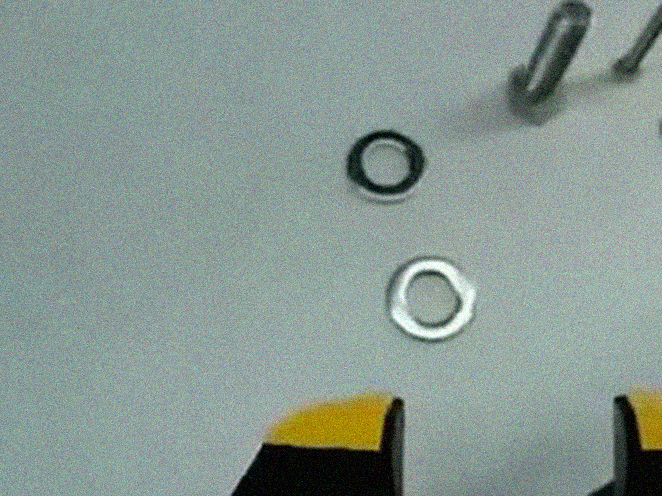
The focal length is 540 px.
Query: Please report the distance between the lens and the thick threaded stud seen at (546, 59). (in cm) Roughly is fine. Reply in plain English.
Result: The camera is separated from the thick threaded stud seen at (546, 59) by 21 centimeters.
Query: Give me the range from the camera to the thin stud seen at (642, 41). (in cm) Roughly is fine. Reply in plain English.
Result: Measured from the camera, the thin stud seen at (642, 41) is 23 centimeters away.
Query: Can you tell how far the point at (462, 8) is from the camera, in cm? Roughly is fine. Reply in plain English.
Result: In camera coordinates, the point at (462, 8) has a depth of 28 centimeters.
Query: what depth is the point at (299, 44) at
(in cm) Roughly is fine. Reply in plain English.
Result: The distance between the lens and the point at (299, 44) is 27 centimeters.
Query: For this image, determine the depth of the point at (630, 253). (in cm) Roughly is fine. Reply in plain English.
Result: The scene depth at the point at (630, 253) is 22 centimeters.
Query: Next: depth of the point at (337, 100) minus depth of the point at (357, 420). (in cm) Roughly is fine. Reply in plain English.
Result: With the point at (357, 420) set to zero depth, the point at (337, 100) sits at 16 centimeters.
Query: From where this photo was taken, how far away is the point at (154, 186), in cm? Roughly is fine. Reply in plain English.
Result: The point at (154, 186) has a depth from the camera of 25 centimeters.
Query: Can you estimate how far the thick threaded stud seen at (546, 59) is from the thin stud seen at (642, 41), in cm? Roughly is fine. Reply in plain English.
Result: The distance from the thin stud seen at (642, 41) to the thick threaded stud seen at (546, 59) is 7 centimeters.
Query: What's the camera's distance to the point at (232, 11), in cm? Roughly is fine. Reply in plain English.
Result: From the lens, the point at (232, 11) is about 28 centimeters away.
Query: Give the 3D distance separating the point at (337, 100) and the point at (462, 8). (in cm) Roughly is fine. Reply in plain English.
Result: Taking depth into account, the point at (337, 100) and the point at (462, 8) are 10 centimeters apart.
